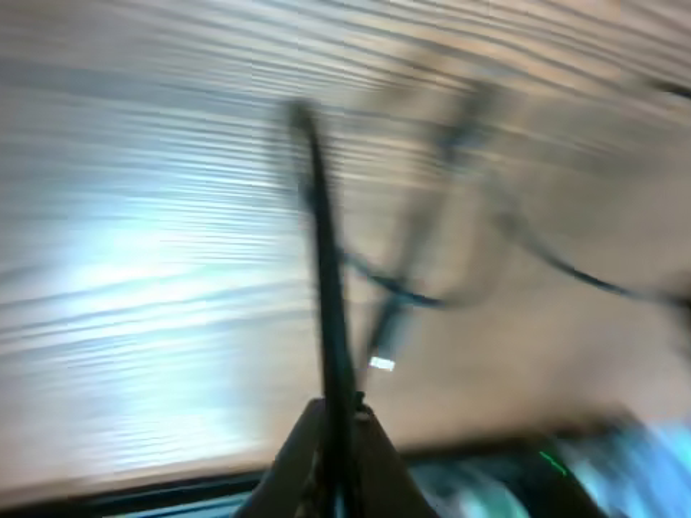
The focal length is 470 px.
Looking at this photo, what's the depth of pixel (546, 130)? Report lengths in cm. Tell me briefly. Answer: The camera is separated from pixel (546, 130) by 25.5 centimeters.
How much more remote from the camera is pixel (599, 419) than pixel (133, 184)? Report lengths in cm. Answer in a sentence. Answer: Subtracting the depth of pixel (133, 184) from that of pixel (599, 419) gives 31.9 centimeters.
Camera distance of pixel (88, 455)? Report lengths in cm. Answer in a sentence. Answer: As far as I can tell, pixel (88, 455) is 30.4 centimeters from the camera.
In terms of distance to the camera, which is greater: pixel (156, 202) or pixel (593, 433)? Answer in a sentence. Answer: Of the two, pixel (156, 202) and pixel (593, 433), the farther is pixel (593, 433).
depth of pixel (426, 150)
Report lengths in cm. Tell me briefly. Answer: Looking through the camera, pixel (426, 150) is about 24.0 centimeters away.
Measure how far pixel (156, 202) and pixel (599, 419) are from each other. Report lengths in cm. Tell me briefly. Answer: Between pixel (156, 202) and pixel (599, 419), the distance is 52.8 centimeters.
